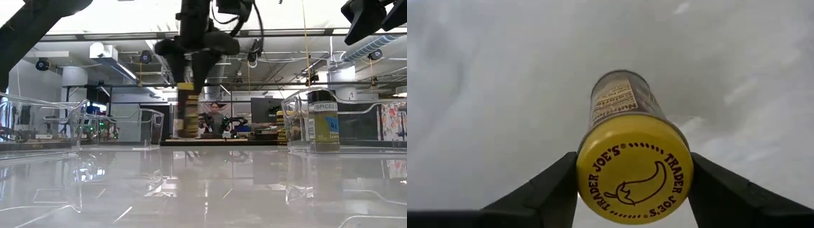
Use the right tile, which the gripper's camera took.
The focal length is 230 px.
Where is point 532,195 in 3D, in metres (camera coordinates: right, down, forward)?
(-0.022, 0.023, 0.065)

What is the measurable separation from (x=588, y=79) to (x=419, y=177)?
28.3 centimetres

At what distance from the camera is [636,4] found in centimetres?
21.2

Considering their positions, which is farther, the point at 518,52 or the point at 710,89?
the point at 518,52

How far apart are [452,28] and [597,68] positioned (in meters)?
0.169

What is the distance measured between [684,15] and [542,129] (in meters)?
0.183

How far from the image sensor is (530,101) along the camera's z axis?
0.254 meters

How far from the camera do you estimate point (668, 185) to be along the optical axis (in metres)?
0.093

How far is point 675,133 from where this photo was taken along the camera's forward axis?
0.093m

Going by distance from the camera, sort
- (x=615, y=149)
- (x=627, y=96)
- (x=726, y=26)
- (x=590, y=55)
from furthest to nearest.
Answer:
1. (x=590, y=55)
2. (x=726, y=26)
3. (x=627, y=96)
4. (x=615, y=149)

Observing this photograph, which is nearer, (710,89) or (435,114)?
(710,89)

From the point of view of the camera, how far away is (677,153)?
0.088m

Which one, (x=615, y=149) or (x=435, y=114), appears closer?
(x=615, y=149)

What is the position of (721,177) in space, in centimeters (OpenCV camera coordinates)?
(3.7, 2.1, 7.6)

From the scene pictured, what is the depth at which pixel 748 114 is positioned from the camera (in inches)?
8.24

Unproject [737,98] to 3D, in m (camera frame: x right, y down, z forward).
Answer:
(0.116, -0.014, 0.209)

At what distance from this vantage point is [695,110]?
0.219 metres

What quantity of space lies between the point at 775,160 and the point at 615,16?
20.1cm

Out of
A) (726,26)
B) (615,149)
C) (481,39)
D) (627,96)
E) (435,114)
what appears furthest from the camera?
(435,114)

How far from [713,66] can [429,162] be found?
365 mm

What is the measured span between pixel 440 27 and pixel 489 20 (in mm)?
62

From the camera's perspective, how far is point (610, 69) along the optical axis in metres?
0.229

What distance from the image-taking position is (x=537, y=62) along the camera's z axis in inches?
9.57
